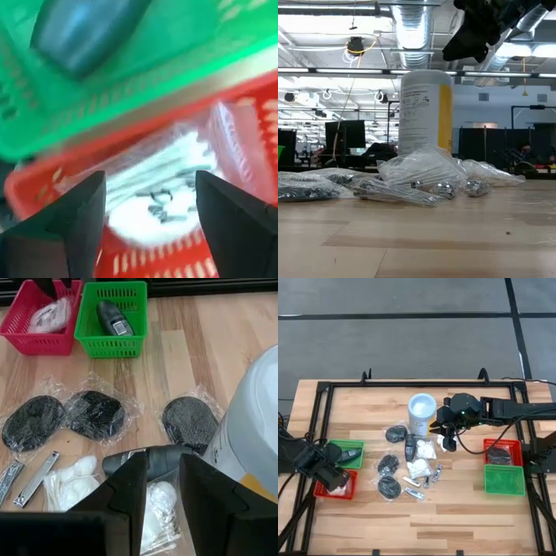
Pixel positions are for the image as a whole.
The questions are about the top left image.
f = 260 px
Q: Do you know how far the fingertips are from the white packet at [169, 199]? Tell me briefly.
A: The distance from the fingertips to the white packet at [169, 199] is 56 millimetres.
